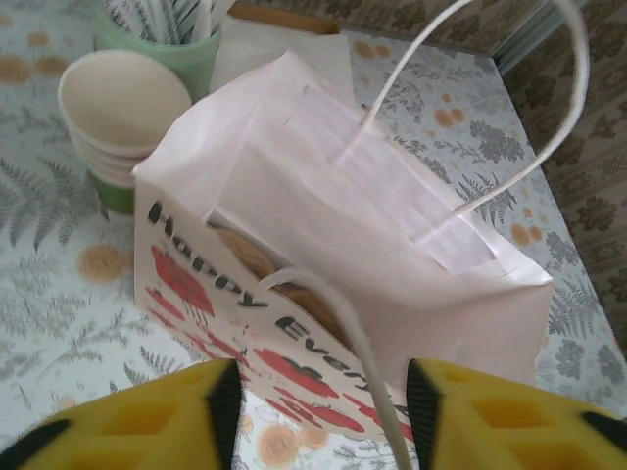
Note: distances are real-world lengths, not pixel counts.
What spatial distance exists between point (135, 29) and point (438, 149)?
1.576ft

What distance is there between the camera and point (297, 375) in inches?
9.65

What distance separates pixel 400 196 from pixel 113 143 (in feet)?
0.93

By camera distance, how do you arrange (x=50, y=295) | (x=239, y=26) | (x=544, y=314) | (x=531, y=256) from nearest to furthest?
(x=544, y=314)
(x=50, y=295)
(x=239, y=26)
(x=531, y=256)

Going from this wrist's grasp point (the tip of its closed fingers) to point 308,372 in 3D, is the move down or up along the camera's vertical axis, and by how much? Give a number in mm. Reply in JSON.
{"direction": "down", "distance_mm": 48}

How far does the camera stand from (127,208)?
0.37 metres

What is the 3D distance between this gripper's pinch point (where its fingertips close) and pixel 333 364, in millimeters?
109

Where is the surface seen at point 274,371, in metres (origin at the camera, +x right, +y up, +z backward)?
(-0.030, -0.096, -0.268)

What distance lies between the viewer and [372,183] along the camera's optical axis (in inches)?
9.79

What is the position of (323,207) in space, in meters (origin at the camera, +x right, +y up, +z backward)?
(0.005, 0.022, -0.289)

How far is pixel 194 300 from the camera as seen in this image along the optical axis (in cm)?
23.9

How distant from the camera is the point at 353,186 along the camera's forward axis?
0.849 feet

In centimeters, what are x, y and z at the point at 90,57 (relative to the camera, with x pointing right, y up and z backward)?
(-16.6, 13.1, -27.7)

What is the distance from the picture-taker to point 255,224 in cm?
36.6

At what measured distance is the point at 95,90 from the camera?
0.30m

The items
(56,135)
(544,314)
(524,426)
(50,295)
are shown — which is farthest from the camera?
(56,135)

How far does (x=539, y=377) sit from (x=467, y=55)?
2.045ft

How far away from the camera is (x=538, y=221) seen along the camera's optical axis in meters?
0.67

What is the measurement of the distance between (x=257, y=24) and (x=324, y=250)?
1.204 feet

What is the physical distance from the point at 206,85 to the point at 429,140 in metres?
0.39

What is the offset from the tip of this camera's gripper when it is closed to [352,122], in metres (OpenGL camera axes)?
(0.019, 0.101, -0.133)

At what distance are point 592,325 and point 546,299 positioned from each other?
52.8 centimetres

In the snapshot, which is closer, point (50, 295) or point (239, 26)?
point (50, 295)

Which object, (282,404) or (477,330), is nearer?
(477,330)

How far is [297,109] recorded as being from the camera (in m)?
0.24

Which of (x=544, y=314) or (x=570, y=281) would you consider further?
(x=570, y=281)

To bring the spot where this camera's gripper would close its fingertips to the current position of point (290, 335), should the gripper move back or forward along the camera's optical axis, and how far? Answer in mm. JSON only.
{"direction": "forward", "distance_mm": 102}
